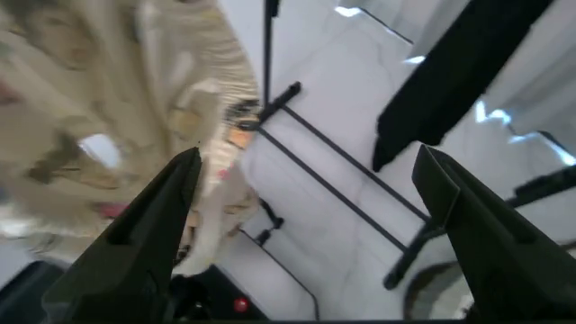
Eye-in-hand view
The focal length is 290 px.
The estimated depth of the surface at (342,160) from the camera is 43.7 inches.
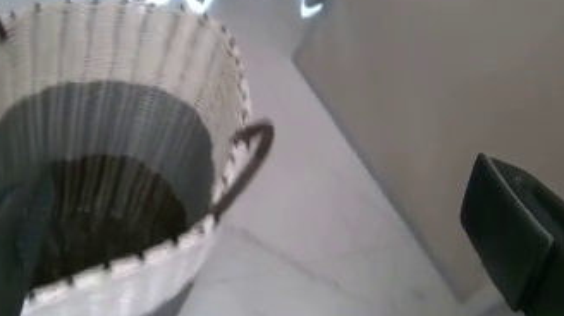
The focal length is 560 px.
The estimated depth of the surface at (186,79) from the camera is 33.7 inches.
